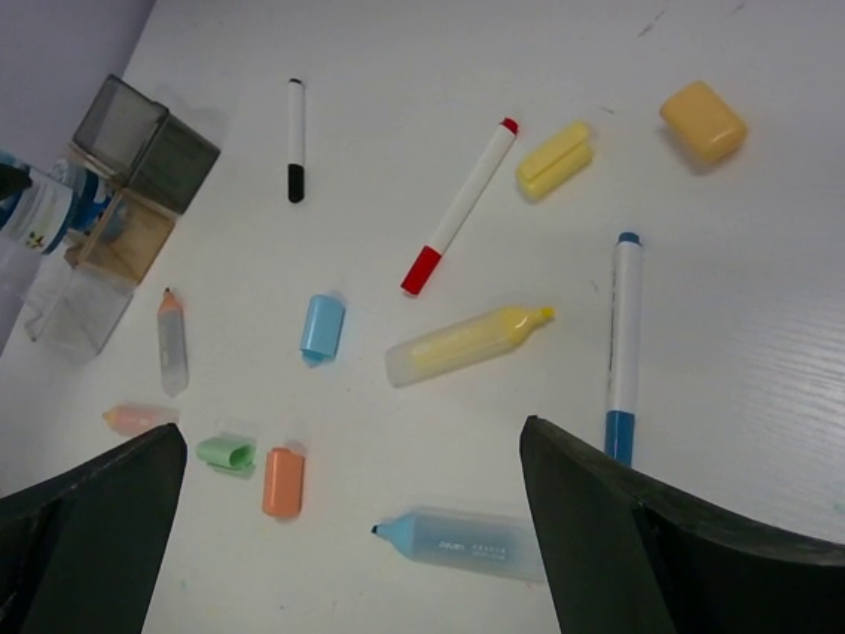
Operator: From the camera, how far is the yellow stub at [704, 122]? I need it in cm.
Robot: Around 27.7 cm.
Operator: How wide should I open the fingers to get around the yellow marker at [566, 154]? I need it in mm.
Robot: I'd estimate 22 mm.
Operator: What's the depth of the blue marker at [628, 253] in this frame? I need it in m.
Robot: Close to 0.293 m.
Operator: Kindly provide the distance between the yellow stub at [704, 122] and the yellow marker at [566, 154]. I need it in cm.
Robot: I get 6.8 cm.
